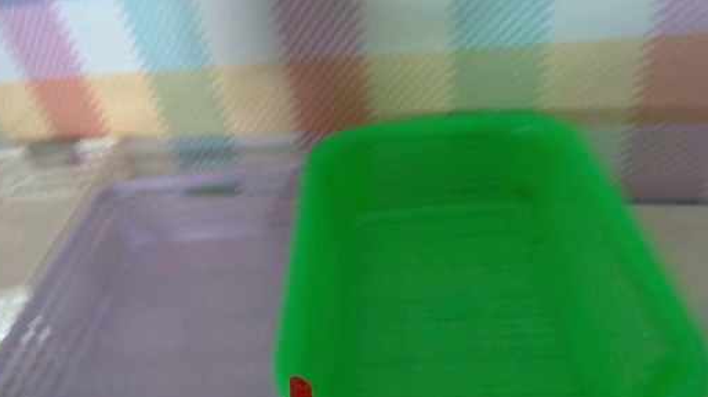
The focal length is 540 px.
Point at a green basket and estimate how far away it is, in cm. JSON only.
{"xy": [485, 312], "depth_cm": 48.3}
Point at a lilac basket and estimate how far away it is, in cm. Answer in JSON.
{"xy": [129, 379], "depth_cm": 49.9}
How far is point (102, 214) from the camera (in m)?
0.607
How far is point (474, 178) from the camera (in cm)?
58.9
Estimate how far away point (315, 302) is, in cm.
43.0
